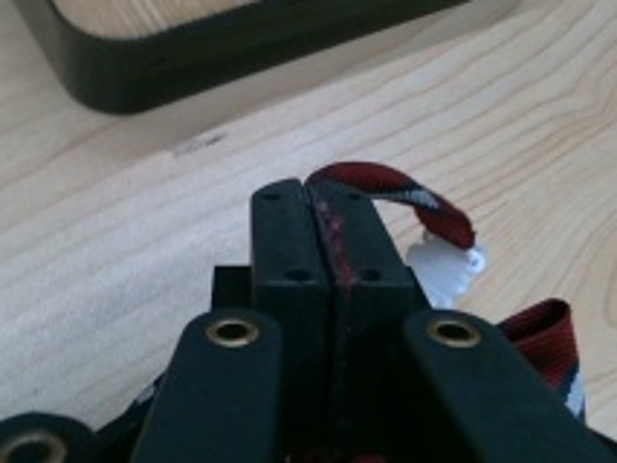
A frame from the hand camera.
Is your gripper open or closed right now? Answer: My gripper is closed, with its two fingers pressed together.
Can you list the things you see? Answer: I see my dark gripper fingers, a striped strap, a small white object, part of a dark-rimmed object and a light wooden surface.
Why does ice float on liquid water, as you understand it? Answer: Ice floats because it is less dense than liquid water.
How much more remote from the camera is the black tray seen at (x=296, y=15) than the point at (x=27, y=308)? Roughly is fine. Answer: about 4cm
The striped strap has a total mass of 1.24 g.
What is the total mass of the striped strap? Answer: 1.24 g
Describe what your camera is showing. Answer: My dark gripper is over a pale wood-grain surface with a red, white and dark striped strap at its fingertips, a small white object beside it and a dark-rimmed object behind.
